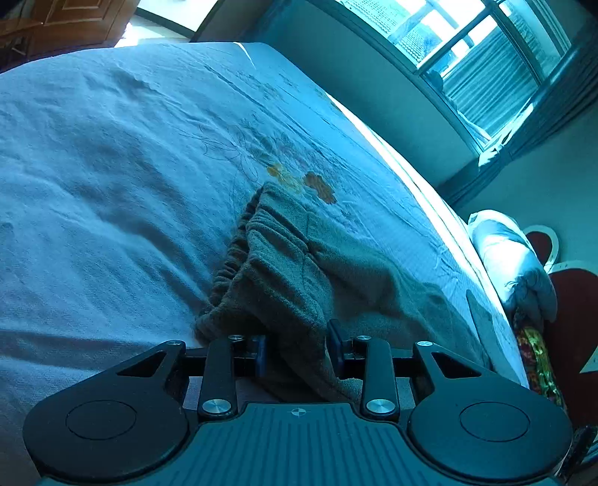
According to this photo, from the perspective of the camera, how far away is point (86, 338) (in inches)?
3.68

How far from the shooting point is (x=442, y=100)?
1386 millimetres

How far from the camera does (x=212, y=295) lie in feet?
0.512

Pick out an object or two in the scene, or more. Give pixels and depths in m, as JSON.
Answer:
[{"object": "bed", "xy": [93, 187], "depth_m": 0.139}]

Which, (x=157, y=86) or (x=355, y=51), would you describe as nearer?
(x=157, y=86)

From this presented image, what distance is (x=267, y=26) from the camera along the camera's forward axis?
1042mm

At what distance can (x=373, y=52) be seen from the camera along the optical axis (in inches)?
48.16

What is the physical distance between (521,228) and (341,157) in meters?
1.702

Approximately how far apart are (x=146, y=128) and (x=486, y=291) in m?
0.982

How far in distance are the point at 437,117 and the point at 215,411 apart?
1888 mm

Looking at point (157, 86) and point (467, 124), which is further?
point (467, 124)

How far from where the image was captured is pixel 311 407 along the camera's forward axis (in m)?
0.063

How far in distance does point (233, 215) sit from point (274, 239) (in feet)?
0.227

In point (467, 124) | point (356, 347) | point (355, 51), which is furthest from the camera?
point (467, 124)

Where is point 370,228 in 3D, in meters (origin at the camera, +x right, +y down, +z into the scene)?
(0.104, -0.045, 0.394)

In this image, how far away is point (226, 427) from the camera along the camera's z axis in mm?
54

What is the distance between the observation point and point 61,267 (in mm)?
101

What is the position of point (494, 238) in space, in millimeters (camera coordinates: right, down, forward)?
(888, -96, 1043)
